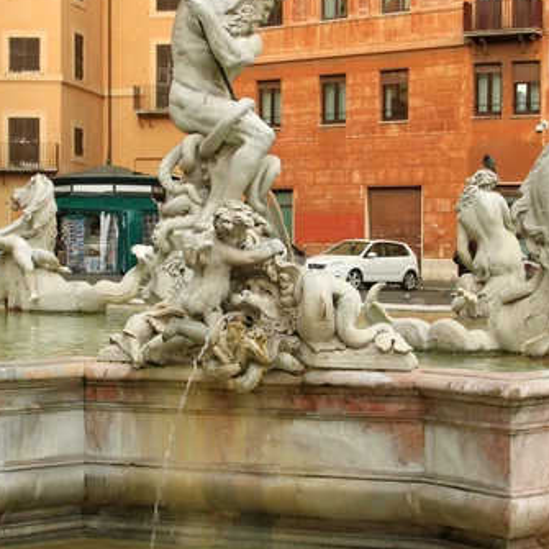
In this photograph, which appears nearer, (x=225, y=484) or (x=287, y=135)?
(x=225, y=484)

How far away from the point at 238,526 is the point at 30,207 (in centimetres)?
473

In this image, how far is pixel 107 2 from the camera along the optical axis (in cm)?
4679

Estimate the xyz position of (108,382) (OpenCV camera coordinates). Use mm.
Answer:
(-682, 445, 5267)

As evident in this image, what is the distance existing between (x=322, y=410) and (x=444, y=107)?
27.9 metres

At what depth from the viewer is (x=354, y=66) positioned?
3374 cm

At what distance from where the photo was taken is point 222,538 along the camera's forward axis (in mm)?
5286

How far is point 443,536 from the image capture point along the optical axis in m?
5.06

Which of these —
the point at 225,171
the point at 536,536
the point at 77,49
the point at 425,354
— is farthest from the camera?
the point at 77,49

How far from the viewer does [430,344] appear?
6562 millimetres

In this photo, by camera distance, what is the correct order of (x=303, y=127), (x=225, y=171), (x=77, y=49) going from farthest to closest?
1. (x=77, y=49)
2. (x=303, y=127)
3. (x=225, y=171)

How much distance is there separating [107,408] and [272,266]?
929mm

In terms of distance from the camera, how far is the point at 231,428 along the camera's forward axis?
5.19 meters

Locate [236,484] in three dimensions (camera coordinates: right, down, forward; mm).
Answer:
(-152, 843, 5164)

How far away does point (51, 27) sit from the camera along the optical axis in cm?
4291

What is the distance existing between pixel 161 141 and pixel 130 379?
41837 millimetres

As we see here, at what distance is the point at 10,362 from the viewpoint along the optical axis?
5175mm

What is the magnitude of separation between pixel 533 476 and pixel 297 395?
96cm

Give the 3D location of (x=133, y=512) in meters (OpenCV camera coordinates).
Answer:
(-0.59, 1.00, 5.40)

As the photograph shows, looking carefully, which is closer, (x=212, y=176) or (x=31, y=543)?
(x=31, y=543)

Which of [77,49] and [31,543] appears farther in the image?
[77,49]

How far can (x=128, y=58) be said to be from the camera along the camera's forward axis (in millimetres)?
46706

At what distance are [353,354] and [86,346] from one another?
2.12m
